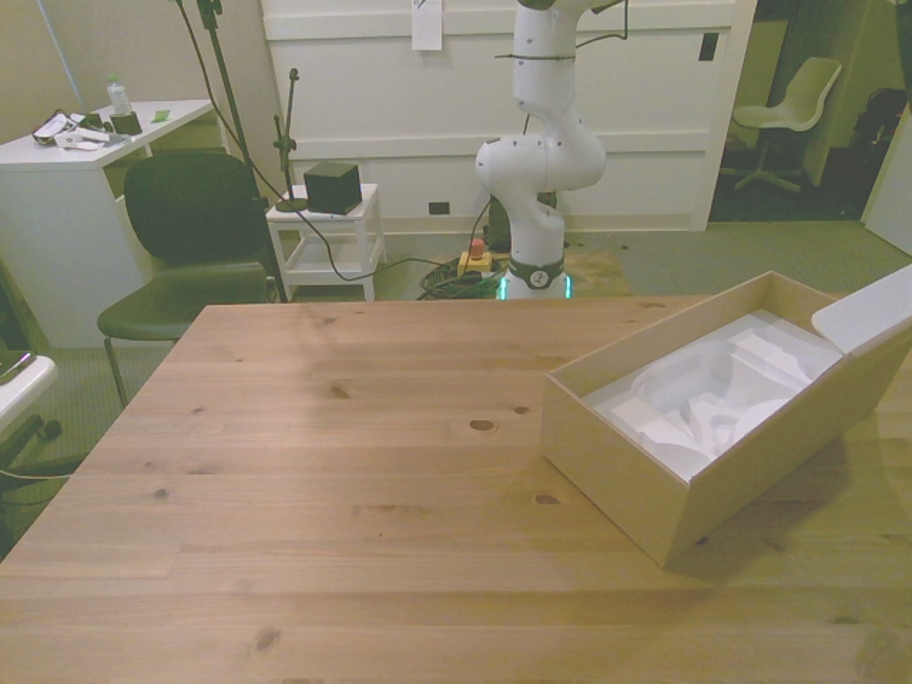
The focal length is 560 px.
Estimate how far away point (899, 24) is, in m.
0.44
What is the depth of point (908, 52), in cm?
43.5
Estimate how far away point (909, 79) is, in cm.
43.7
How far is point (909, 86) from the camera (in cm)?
43.7
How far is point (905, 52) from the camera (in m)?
0.44
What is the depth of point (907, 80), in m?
0.44
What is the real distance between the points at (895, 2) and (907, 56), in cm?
4.4
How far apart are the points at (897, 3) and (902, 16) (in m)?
0.01
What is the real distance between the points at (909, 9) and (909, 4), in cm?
0.3
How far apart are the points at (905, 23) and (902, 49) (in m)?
0.02
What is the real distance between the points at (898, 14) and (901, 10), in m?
0.003
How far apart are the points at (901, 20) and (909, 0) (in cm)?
1.3
